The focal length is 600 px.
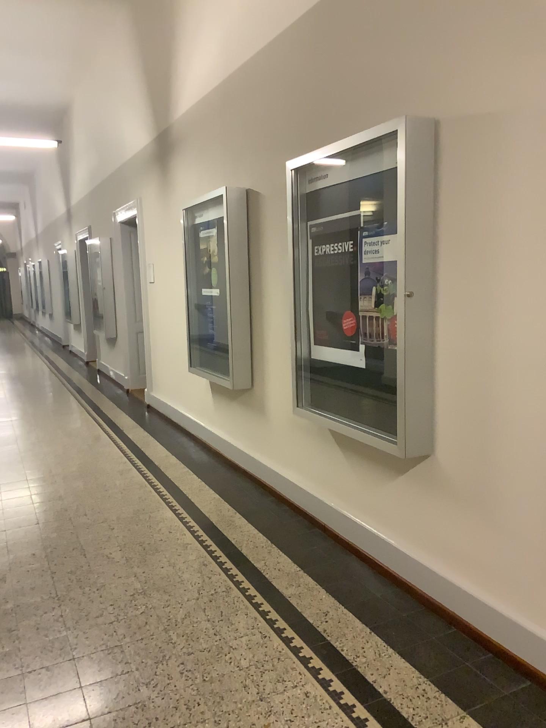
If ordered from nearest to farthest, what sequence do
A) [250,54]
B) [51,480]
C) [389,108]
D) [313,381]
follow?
[389,108]
[313,381]
[250,54]
[51,480]

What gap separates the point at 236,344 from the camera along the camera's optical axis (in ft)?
15.4

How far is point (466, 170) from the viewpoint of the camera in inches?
95.6

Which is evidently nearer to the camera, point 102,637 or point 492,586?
point 492,586

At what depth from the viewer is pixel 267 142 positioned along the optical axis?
403 cm

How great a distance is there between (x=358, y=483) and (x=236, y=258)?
2.01 metres

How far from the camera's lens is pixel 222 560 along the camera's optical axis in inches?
133

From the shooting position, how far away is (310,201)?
11.2 feet

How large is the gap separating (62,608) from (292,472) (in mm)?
1670

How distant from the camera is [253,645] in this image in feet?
8.38

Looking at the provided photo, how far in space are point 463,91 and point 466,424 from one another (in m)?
1.36

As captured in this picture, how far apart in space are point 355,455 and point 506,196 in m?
1.66

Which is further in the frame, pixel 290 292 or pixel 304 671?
pixel 290 292

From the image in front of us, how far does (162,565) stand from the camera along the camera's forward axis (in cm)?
330

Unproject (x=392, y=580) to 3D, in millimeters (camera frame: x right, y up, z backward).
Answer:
(611, -1136, -3066)

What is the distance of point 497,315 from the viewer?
236 cm

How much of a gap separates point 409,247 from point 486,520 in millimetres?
1191

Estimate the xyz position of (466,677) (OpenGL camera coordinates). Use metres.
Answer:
(0.75, -1.23, -2.32)

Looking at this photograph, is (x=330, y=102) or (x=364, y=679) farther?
(x=330, y=102)

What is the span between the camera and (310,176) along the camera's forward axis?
3.38m

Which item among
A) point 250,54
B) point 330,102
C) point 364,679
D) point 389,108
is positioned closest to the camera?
point 364,679

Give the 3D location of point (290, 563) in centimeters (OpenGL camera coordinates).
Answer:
(10, -113, -329)

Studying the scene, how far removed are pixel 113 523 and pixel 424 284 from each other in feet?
8.23
